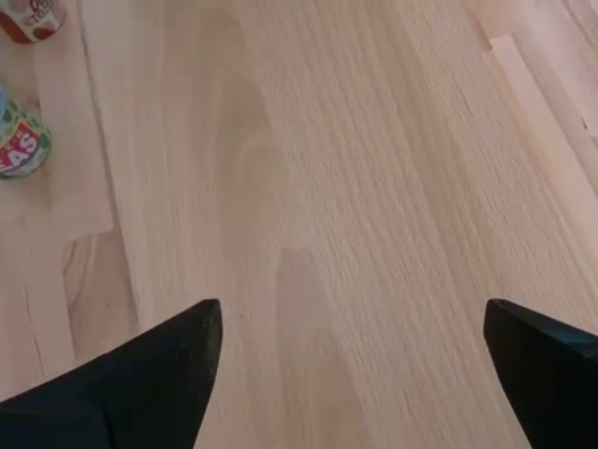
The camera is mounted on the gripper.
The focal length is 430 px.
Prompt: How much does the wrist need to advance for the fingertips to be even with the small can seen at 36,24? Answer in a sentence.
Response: The forward distance from the fingertips along the tool axis to the small can seen at 36,24 is 33.3 cm.

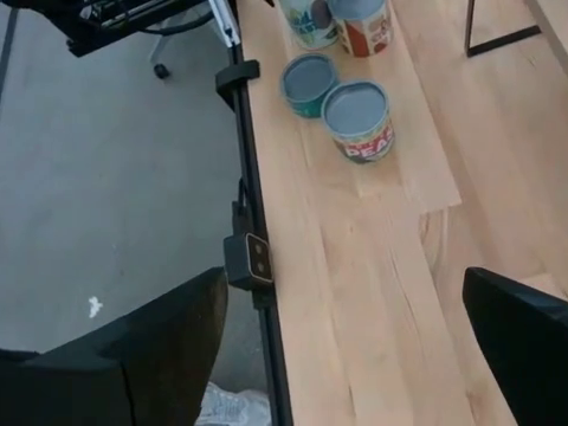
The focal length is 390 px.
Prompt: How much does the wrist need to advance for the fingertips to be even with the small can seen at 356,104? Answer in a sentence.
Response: The forward distance from the fingertips along the tool axis to the small can seen at 356,104 is 28.3 cm.

